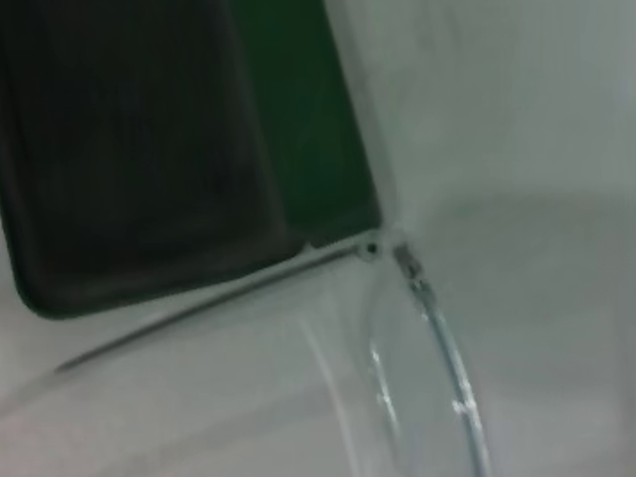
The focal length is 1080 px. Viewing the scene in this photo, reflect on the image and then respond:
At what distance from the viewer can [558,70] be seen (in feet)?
1.041

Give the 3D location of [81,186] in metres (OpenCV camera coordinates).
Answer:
(-0.059, -0.013, 0.275)

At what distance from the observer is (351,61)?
303mm

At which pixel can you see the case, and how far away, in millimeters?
(100,41), 281 millimeters

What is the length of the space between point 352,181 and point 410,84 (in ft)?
0.117

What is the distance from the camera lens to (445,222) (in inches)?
11.85

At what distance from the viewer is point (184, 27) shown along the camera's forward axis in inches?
11.20

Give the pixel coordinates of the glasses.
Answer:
(431, 424)

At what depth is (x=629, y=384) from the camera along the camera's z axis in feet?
1.001

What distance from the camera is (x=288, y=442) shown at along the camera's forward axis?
28.1 centimetres

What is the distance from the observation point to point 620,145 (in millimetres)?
318

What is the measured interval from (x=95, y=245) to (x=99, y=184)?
0.015m

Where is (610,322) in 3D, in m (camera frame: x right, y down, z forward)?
(0.083, 0.024, 0.307)

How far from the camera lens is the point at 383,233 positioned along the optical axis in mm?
296

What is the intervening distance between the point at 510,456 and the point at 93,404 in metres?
0.110

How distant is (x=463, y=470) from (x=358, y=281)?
5.7 centimetres
